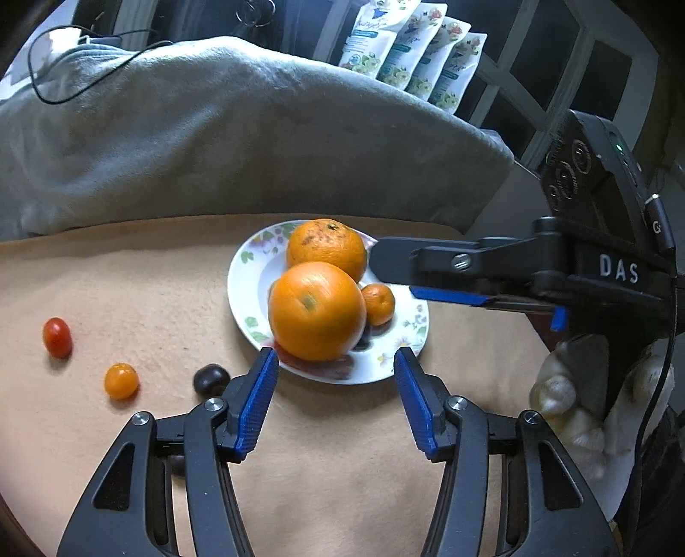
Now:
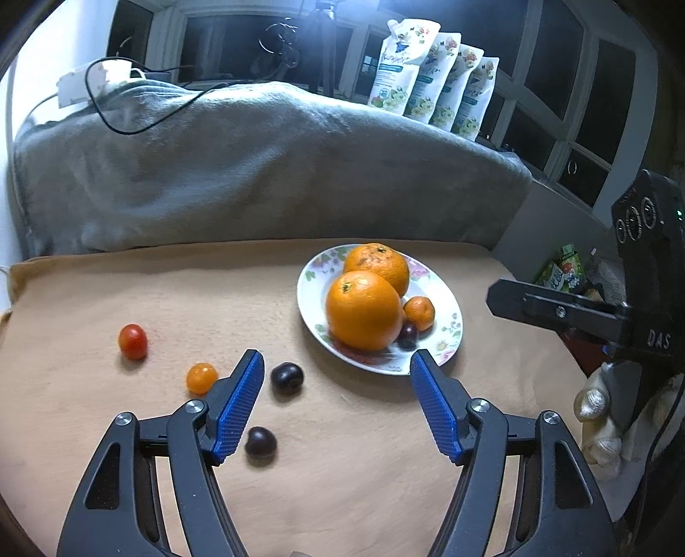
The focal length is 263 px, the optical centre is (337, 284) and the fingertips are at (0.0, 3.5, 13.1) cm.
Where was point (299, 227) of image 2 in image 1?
[240, 200]
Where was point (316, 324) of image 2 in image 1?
[247, 317]
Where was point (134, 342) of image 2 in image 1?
[57, 338]
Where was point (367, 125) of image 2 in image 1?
[324, 82]
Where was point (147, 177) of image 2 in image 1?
[77, 149]
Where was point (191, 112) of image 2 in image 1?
[125, 73]
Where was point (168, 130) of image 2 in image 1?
[100, 95]
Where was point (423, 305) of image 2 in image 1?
[379, 295]
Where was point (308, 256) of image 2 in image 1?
[247, 234]
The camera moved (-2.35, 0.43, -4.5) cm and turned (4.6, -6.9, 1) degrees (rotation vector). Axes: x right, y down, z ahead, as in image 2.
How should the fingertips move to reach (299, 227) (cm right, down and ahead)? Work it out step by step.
Same point in image 1: (240, 200)
Lens distortion: too large to triangulate
Estimated depth ~ 30.9 cm
Right of the camera = (x - centre x) * depth / focal length = (299 - 337) * 30.9 / 263 = -4.5 cm
Down from the camera = (y - centre y) * depth / focal length = (227 - 284) * 30.9 / 263 = -6.7 cm
Offset = (right, down, depth) - fingertips = (-4.5, -6.7, 30.9) - (0.0, 3.5, 13.1) = (-4.5, -10.2, 17.8) cm
Between the fingers? no
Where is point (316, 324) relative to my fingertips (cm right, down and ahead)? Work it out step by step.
Same point in image 1: (247, 317)
Lens distortion: too large to triangulate
Estimated depth ~ 22.8 cm
Right of the camera = (x - centre x) * depth / focal length = (316 - 337) * 22.8 / 263 = -1.8 cm
Down from the camera = (y - centre y) * depth / focal length = (324 - 284) * 22.8 / 263 = 3.5 cm
Offset = (right, down, depth) - fingertips = (-1.8, 3.5, 22.8) - (0.0, 3.5, 13.1) = (-1.8, 0.0, 9.7) cm
Between the fingers? no
